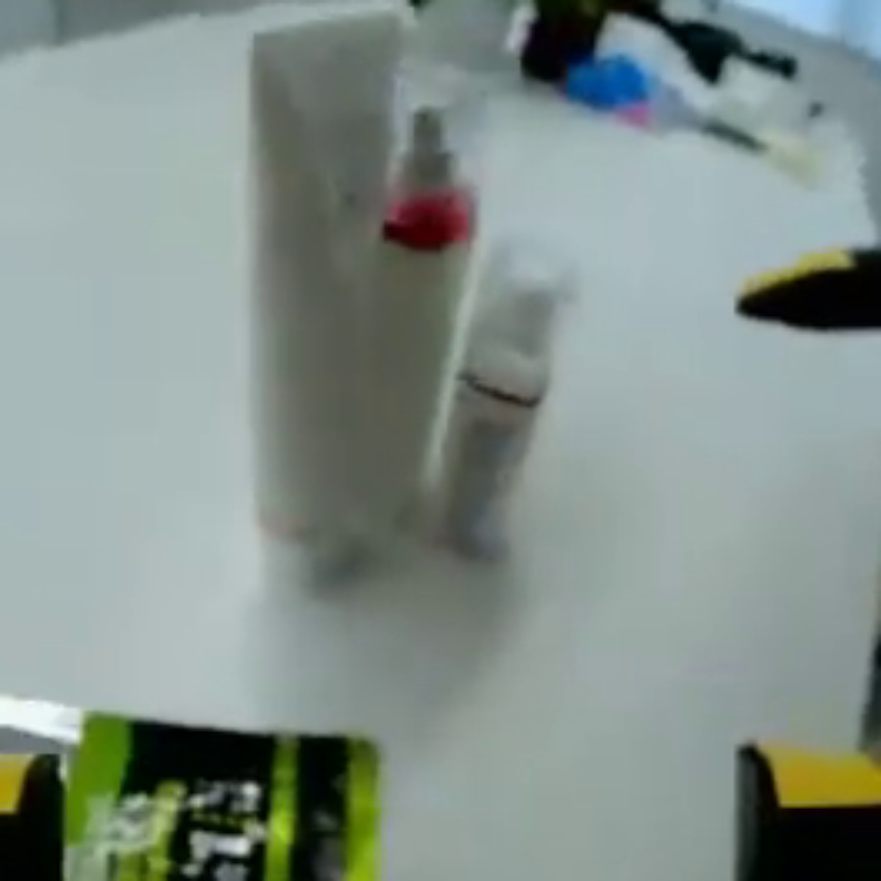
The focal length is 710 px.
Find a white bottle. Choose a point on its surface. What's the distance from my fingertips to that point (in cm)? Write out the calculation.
Where the fingertips would meet: pixel (361, 728), depth ≈ 12.4 cm
White bottle: pixel (502, 382), depth ≈ 21.5 cm
Ahead = object depth - fingertip depth = 21.5 - 12.4 = 9.1 cm
Right of the fingertips ≈ 4.1 cm
Down from the fingertips ≈ -7.3 cm
Straight-line distance = sqrt(ahead^2 + right^2 + down^2) = sqrt(9.1^2 + 4.1^2 + (-7.3)^2) = 12.4 cm
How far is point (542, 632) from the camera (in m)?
0.252
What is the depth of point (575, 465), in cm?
32.0
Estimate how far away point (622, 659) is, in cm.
24.6
